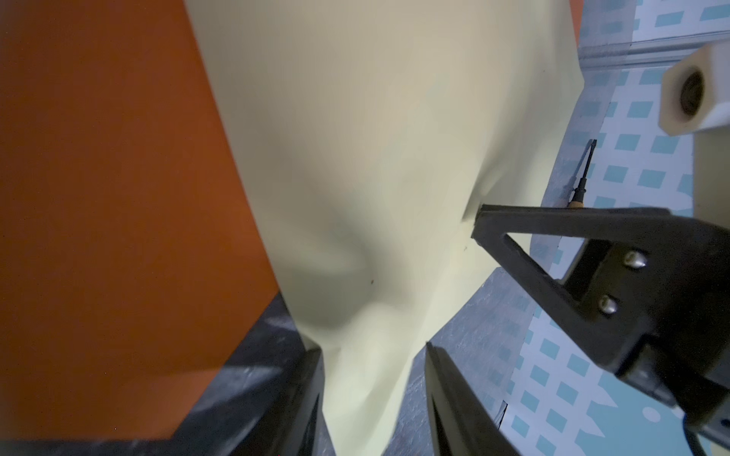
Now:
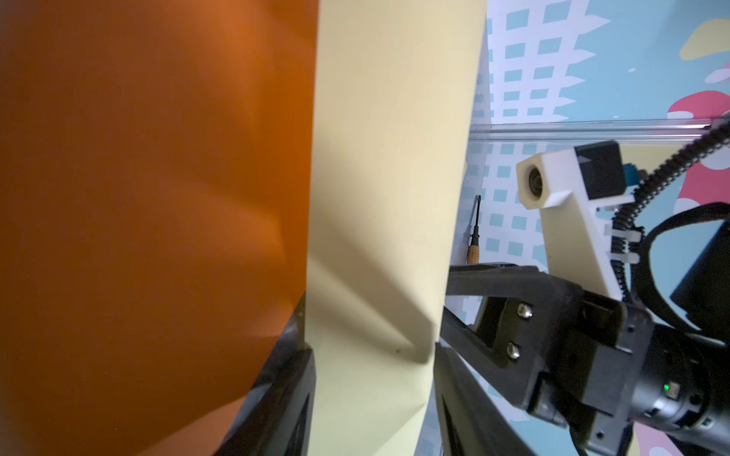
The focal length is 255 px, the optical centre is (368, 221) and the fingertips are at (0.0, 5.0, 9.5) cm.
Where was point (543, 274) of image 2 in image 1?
[677, 217]
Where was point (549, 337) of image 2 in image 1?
[668, 294]
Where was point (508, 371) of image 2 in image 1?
[596, 326]
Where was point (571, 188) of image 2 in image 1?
out of view
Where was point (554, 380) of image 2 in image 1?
[665, 347]
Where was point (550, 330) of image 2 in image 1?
[671, 286]
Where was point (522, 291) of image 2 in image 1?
[636, 234]
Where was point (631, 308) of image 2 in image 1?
out of view
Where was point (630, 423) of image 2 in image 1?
out of view
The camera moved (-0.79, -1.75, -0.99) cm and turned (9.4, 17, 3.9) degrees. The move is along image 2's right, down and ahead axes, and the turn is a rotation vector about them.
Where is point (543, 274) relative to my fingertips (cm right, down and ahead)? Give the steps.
In image 1: (677, 217)
Lens distortion: small, but non-square pixels can throw off triangulation
Estimated depth ≈ 13.5 cm
Right of the camera = (x - centre x) × depth / focal length = (543 - 368) × 13.5 / 255 = 9.3 cm
Down from the camera = (y - centre y) × depth / focal length = (274 - 221) × 13.5 / 255 = 2.8 cm
From the fingertips = (right, down, depth) - fingertips = (9.3, 2.8, 13.5) - (0.0, 5.0, 9.5) = (9.3, -2.2, 4.0) cm
Would closing now pinch that exact spot? no
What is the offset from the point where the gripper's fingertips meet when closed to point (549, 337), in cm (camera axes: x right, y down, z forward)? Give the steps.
In image 1: (668, 294)
Lens distortion: small, but non-square pixels can throw off triangulation
Estimated depth ≈ 13.1 cm
Right of the camera ≈ 9.3 cm
Down from the camera ≈ 5.6 cm
From the fingertips = (right, down, depth) - fingertips = (9.3, 5.6, 13.1) - (0.0, 5.0, 9.5) = (9.3, 0.6, 3.6) cm
Would closing now pinch that exact spot? no
